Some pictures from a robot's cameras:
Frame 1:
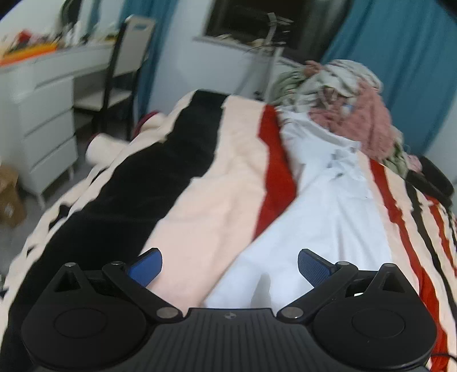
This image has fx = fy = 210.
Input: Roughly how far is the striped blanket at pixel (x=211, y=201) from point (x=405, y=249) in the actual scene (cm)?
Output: 45.2cm.
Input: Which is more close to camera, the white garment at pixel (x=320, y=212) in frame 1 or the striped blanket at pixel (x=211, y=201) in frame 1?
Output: The striped blanket.
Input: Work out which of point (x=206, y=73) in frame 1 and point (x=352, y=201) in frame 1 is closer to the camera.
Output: Point (x=352, y=201) in frame 1.
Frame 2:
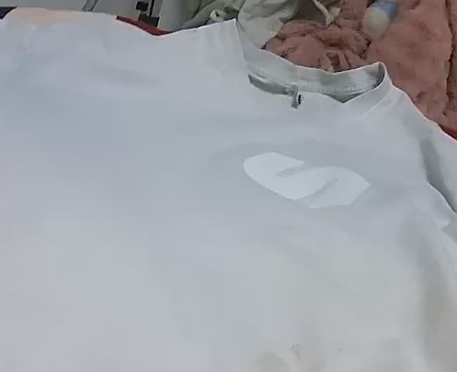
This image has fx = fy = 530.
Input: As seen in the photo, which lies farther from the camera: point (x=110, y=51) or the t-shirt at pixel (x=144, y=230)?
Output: Point (x=110, y=51).
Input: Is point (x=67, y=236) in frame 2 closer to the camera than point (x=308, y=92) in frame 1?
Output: Yes.
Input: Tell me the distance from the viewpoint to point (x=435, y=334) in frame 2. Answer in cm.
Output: 26.9cm.
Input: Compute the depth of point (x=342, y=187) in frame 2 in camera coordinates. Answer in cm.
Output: 39.6cm.
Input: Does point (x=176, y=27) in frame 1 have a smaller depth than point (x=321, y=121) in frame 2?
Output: No.
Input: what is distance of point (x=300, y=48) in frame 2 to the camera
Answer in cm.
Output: 118.8cm.
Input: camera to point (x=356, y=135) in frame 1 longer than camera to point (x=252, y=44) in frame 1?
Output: No.
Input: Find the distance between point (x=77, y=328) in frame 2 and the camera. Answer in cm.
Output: 20.1cm.
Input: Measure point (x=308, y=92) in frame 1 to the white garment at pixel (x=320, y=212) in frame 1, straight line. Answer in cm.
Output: 113.0cm.
